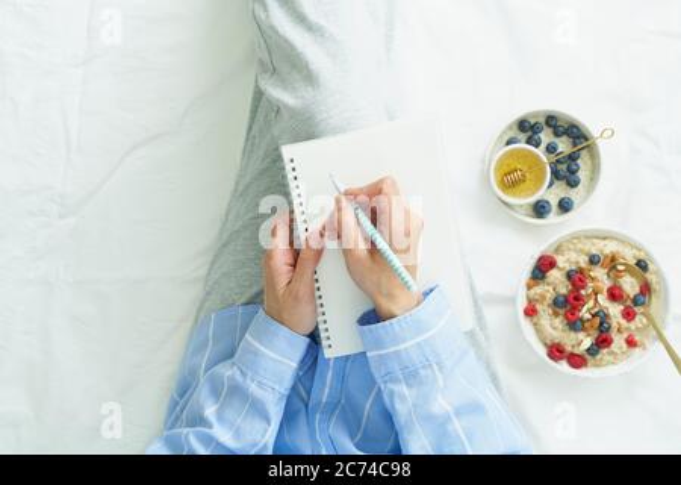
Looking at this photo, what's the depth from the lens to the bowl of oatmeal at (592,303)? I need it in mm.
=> The camera is 1103 mm from the bowl of oatmeal at (592,303).
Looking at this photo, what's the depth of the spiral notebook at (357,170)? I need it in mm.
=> The camera is 1023 mm from the spiral notebook at (357,170).
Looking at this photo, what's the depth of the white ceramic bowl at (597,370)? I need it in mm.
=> The camera is 1099 mm from the white ceramic bowl at (597,370).
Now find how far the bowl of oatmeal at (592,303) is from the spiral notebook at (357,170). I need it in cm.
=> Around 28.6 cm.
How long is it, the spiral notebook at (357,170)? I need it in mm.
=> 210 mm or so.
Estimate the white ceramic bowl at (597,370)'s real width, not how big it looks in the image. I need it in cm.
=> About 15.4 cm, judging by the image.
